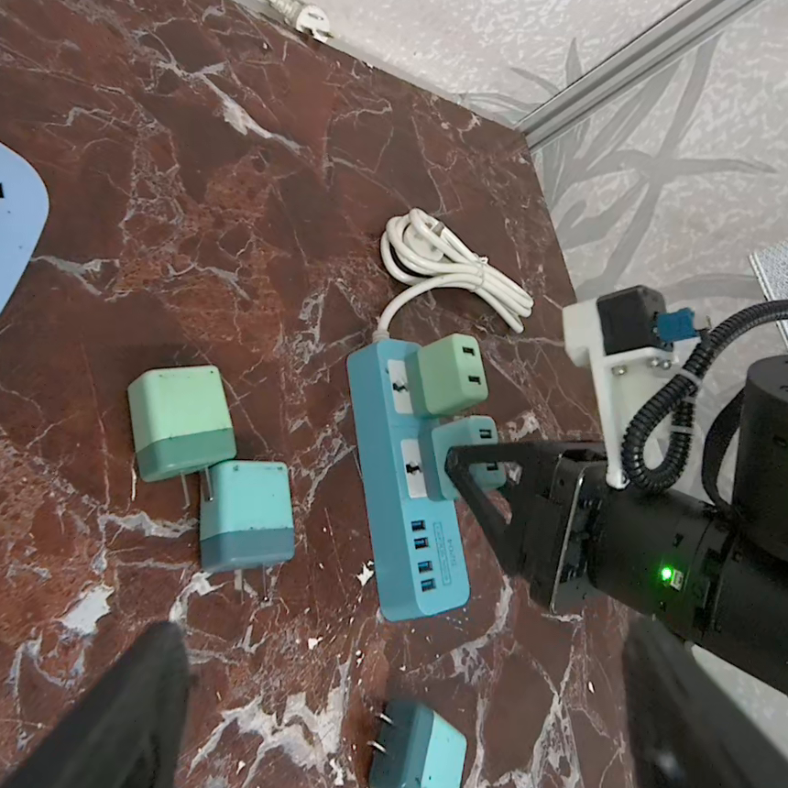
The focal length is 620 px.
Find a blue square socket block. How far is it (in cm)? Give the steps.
Position in the image: (418, 766)
Edges: (376, 751), (463, 770)
Size in the image = √((463 − 376)² + (770 − 751)²) = 89 px
Actual size ≈ 4.9 cm
Distance = focal length × actual size / size in the image = 620 × 4.9 / 89 = 34.1 cm
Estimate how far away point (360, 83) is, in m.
0.553
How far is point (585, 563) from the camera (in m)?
0.296
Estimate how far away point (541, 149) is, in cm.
82.4
